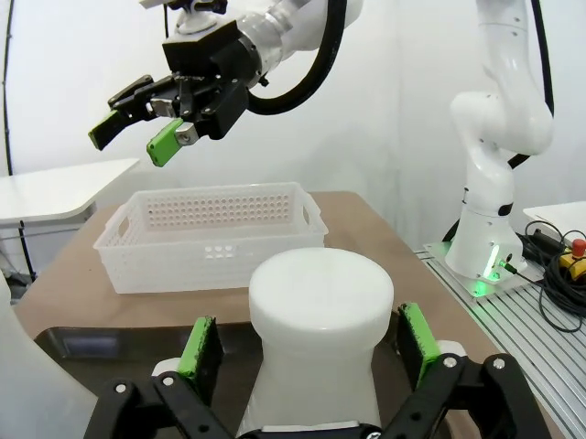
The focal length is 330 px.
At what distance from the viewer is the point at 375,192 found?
159.8 cm

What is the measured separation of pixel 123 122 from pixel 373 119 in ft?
4.421

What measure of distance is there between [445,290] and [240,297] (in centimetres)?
26.6

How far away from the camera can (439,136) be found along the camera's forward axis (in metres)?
1.451

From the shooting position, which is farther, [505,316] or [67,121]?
[67,121]

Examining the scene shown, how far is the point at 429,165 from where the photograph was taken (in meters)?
1.512

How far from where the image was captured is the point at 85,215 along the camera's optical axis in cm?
80.6

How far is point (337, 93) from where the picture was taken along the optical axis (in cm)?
138.1

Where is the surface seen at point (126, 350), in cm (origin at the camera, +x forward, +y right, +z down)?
(27.8, -16.0, 12.3)

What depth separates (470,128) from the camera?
609mm

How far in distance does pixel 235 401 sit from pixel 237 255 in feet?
0.579

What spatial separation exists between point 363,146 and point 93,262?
1.301 metres

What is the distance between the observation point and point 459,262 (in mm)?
685

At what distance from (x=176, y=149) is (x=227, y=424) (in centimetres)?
22.4

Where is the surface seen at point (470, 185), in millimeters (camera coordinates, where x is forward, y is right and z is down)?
(641, 382, -83)

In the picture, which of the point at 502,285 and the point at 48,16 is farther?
the point at 48,16

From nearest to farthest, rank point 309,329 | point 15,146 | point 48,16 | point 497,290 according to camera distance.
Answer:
point 309,329 < point 497,290 < point 48,16 < point 15,146

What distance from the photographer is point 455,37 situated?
4.098 ft

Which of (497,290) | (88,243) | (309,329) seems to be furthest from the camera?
(497,290)

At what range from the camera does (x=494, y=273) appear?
2.107 feet

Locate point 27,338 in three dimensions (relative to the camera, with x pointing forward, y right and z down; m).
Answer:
(0.121, -0.134, 0.058)

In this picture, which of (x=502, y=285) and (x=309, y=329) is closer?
(x=309, y=329)

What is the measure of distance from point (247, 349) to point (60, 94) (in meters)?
1.413
